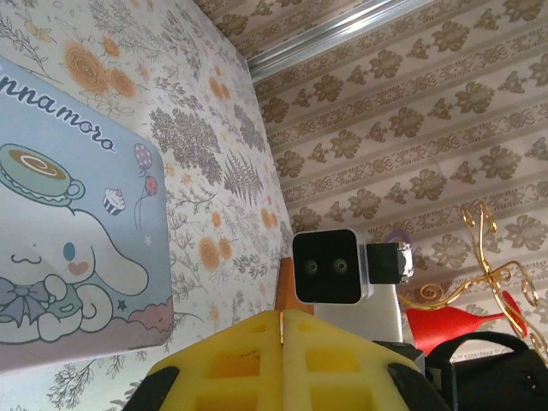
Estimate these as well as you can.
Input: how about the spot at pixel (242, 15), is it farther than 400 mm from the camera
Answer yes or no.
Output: yes
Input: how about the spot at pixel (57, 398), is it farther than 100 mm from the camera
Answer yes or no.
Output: yes
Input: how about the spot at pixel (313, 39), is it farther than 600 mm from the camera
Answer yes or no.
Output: yes
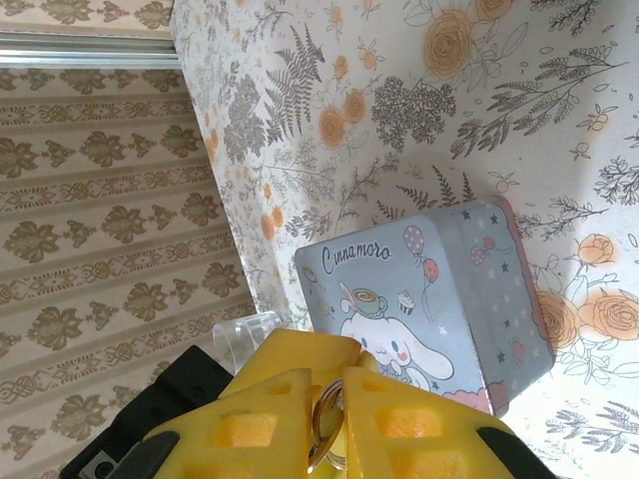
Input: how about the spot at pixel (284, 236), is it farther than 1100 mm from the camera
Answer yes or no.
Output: no
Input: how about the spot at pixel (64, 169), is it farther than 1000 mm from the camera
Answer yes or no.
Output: no
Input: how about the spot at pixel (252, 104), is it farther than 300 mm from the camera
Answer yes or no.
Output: yes
